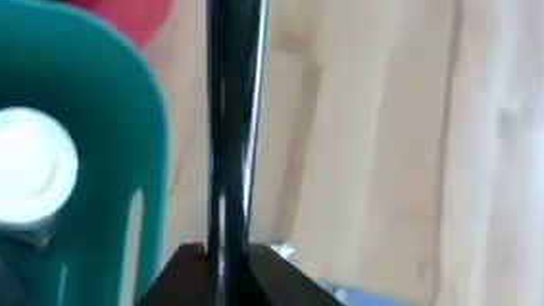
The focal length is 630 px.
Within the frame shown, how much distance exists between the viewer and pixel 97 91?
0.272 meters

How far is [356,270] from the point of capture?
0.390 metres

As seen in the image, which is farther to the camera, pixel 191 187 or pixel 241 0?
pixel 191 187

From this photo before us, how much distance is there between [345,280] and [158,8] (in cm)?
19.9

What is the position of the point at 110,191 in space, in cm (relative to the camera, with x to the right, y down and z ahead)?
(-7.7, 1.8, 29.1)

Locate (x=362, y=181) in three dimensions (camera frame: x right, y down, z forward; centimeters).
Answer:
(5.5, 1.8, 40.6)

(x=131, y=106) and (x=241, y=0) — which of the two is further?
(x=131, y=106)

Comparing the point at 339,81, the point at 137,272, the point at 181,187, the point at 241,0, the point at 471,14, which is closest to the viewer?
the point at 241,0

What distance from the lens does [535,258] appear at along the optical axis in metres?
0.440

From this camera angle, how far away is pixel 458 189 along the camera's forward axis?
16.97 inches

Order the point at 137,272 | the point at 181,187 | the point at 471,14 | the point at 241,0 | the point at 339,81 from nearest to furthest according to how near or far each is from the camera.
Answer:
the point at 241,0
the point at 137,272
the point at 181,187
the point at 339,81
the point at 471,14

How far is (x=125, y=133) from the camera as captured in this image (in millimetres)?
269

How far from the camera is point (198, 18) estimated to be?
1.283ft

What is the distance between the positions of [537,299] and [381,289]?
11.2 cm

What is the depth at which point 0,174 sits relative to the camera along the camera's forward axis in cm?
22.4

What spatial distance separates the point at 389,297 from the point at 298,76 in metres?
0.148

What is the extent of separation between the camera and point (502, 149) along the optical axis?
1.483 feet

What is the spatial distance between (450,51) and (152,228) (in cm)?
29.1

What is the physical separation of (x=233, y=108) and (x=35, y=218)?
155mm

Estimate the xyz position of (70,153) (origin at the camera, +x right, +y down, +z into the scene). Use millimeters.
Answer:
(-79, 0, 236)

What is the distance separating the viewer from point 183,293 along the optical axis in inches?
3.27

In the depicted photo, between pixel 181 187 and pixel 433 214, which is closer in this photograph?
pixel 181 187

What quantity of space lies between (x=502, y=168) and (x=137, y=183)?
0.920ft
